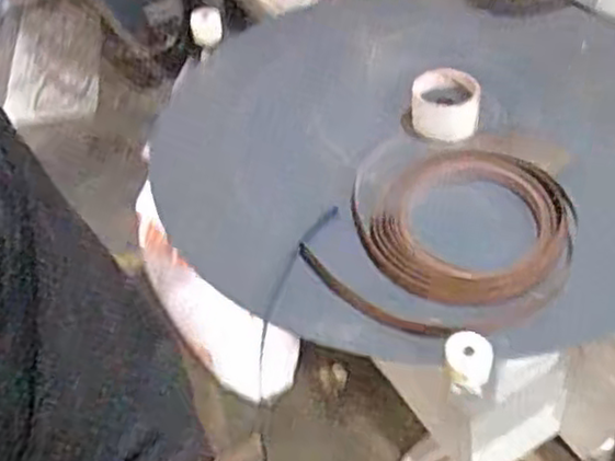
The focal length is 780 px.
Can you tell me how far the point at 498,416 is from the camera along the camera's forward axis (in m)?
1.312

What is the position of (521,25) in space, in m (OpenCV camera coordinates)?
(0.312, -0.300, 1.093)

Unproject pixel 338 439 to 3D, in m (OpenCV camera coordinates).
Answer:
(0.072, 0.443, 1.692)

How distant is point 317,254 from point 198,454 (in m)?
0.428

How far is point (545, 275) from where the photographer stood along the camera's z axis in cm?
75.8

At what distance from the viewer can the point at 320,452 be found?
168.6 cm

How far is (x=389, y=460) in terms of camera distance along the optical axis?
164.2cm

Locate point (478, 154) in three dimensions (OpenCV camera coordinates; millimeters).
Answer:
(207, -92, 919)

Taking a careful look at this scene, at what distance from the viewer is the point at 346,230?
2.884ft

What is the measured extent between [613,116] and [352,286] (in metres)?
0.477

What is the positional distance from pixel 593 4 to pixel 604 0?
2.0 centimetres

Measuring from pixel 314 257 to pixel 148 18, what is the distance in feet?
6.470

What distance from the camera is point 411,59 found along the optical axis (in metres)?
1.105

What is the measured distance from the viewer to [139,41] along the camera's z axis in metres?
2.638

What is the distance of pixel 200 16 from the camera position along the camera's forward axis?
1.166m

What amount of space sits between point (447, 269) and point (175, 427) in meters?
0.417

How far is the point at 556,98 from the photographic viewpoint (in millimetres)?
1029
